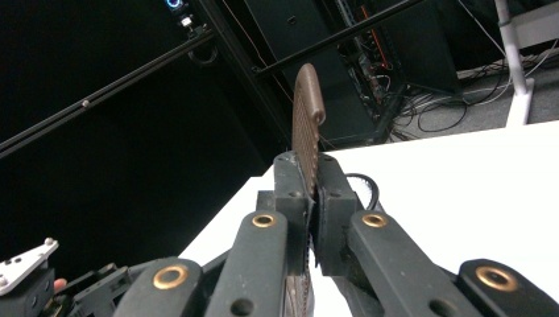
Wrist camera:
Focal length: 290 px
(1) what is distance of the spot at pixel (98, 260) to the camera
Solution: approximately 3.6 ft
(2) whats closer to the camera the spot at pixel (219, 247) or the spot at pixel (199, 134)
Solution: the spot at pixel (219, 247)
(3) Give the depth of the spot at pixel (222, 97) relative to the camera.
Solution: approximately 5.0 ft
